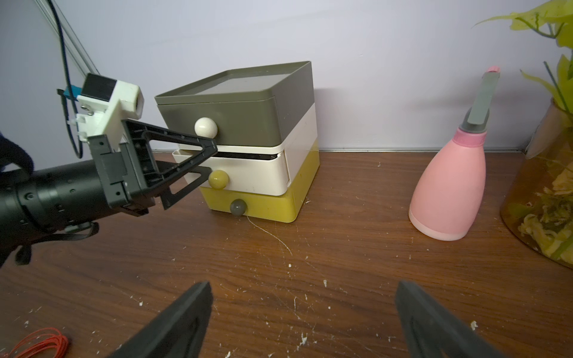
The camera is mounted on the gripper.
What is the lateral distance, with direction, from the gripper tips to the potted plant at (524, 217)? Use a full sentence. Lining my fingers up with the potted plant at (524, 217) takes a sideways move of 12.6in to the right.
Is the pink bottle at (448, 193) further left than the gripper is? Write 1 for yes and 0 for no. 0
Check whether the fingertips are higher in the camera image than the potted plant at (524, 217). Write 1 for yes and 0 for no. 0.
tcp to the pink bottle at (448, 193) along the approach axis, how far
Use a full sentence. In the pointing direction, the distance still to close between the jaws and the pink bottle at (448, 193) is 6.7in.
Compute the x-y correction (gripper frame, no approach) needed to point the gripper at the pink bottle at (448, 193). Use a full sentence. To line the gripper up with the pink bottle at (448, 193) in its own frame, it should move 7.8in to the right and 1.8in down.
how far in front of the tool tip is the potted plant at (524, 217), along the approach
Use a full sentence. The gripper's remaining advance to be level with the potted plant at (524, 217) is 6.7in.
